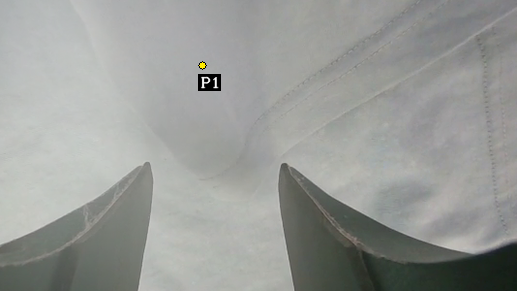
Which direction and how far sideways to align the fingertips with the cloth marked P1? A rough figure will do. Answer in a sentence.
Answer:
The left/right displacement of the cloth marked P1 relative to the tool tip is 4 mm left.
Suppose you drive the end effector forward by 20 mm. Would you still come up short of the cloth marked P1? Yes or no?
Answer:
Yes.
